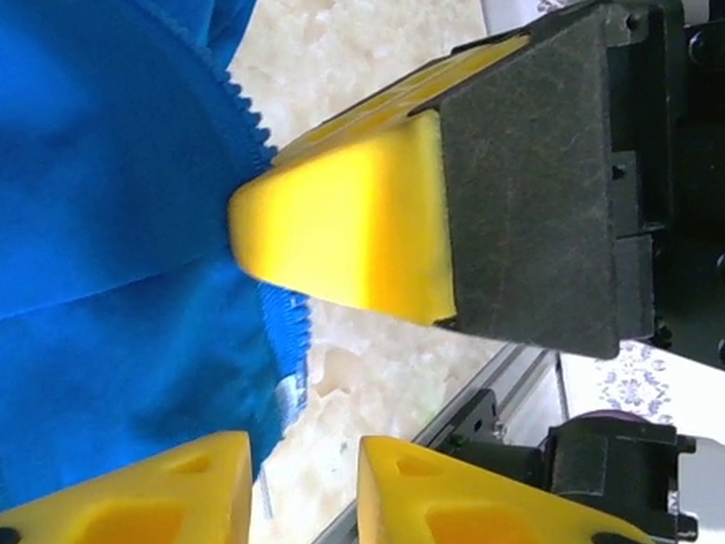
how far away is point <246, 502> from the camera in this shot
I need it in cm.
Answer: 8.7cm
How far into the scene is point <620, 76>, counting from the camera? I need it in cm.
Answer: 12.2cm
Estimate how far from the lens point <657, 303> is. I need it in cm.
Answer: 13.0cm
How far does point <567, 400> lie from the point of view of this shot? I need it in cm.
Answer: 74.2cm
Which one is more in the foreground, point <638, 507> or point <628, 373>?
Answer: point <638, 507>
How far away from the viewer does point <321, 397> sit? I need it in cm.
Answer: 34.9cm
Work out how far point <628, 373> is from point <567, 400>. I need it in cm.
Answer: 7.5cm
